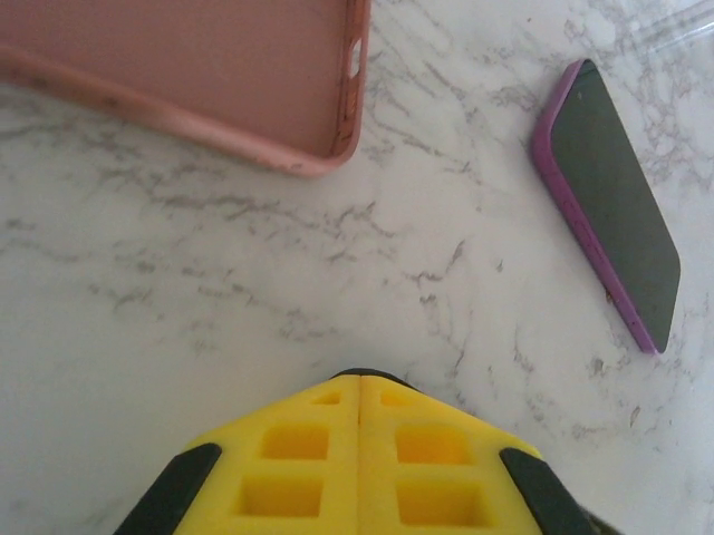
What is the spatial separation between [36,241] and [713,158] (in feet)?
1.506

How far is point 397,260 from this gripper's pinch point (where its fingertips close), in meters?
0.046

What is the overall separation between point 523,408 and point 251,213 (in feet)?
0.396

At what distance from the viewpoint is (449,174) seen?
14.5cm

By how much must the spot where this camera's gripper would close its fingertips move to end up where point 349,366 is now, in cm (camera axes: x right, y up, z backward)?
(-0.2, 0.4, -1.8)

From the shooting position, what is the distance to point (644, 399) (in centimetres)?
22.4

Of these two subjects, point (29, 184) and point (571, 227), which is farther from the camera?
point (571, 227)

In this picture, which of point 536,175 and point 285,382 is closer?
point 285,382

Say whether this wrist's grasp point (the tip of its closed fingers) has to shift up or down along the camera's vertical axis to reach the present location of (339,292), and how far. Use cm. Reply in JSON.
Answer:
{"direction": "up", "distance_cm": 2.3}

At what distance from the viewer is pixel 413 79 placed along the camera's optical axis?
0.457 ft

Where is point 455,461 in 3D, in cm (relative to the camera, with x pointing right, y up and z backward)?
(1.6, -3.1, -6.9)

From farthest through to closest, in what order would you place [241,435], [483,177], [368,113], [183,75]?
[483,177], [368,113], [183,75], [241,435]

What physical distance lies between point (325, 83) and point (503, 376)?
112mm

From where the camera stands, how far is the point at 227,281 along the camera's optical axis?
0.312 feet

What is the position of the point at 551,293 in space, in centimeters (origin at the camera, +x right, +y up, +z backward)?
(8.0, -1.2, -17.8)

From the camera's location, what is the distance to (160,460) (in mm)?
83

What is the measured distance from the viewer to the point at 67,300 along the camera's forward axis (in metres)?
0.077

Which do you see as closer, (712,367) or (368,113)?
(368,113)

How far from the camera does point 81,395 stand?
0.252ft

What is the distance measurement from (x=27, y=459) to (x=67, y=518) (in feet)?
0.041

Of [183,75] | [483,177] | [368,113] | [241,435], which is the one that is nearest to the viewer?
[241,435]

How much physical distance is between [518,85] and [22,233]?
0.176 m

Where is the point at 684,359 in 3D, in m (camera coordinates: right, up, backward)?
(0.204, -0.058, -0.267)

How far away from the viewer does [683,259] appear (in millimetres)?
286

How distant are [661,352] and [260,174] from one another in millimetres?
229

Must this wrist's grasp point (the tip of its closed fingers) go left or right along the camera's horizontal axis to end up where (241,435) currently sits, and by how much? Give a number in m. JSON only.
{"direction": "left", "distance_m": 0.019}

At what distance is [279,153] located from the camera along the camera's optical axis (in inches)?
3.74
